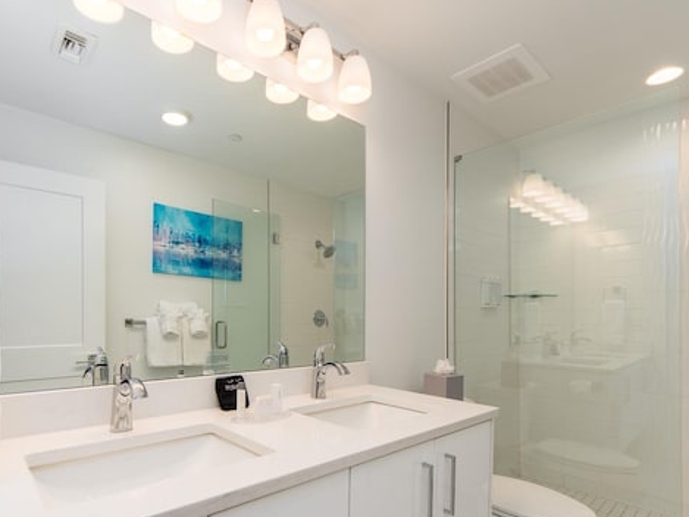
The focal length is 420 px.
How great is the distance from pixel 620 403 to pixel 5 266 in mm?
2542

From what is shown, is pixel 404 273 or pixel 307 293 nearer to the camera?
pixel 307 293

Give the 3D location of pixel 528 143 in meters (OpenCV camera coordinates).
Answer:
(1.05, -0.66, 2.48)

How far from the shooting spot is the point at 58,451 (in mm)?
867

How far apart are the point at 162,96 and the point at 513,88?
1744mm

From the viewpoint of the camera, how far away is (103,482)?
913 millimetres

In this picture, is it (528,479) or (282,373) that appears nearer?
(282,373)

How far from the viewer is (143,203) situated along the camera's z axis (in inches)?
47.6

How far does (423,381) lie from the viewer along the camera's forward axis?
78.6 inches

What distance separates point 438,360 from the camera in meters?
2.02

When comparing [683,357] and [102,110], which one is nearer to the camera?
[102,110]

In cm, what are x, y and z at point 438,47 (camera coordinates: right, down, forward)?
(41, -93, 192)

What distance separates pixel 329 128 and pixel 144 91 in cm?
74

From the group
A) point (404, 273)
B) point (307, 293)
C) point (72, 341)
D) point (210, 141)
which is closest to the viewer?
point (72, 341)

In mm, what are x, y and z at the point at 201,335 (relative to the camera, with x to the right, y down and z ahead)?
(-443, 240, 1293)

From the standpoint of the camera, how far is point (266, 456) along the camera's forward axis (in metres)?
0.87

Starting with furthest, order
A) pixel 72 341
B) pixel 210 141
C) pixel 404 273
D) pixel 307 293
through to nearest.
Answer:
pixel 404 273 > pixel 307 293 > pixel 210 141 > pixel 72 341

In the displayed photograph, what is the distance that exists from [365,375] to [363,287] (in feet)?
1.22

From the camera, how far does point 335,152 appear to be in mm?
1781

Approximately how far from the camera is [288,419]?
46.1 inches

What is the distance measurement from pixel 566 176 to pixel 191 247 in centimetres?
202

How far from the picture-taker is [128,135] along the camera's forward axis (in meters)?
1.21

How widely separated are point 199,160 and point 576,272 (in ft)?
6.57
